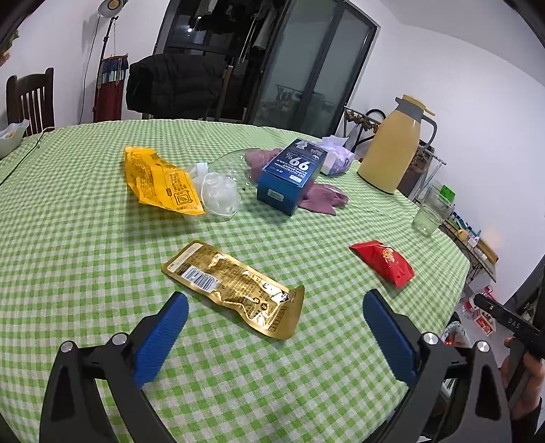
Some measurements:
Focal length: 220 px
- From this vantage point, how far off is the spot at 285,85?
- 1982 millimeters
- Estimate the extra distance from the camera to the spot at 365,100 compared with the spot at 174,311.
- 2379 millimeters
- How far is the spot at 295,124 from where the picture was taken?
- 2368 millimeters
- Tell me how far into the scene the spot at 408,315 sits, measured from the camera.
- 224 millimeters
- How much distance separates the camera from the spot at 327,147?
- 497 millimeters
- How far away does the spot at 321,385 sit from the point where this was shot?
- 137 millimeters
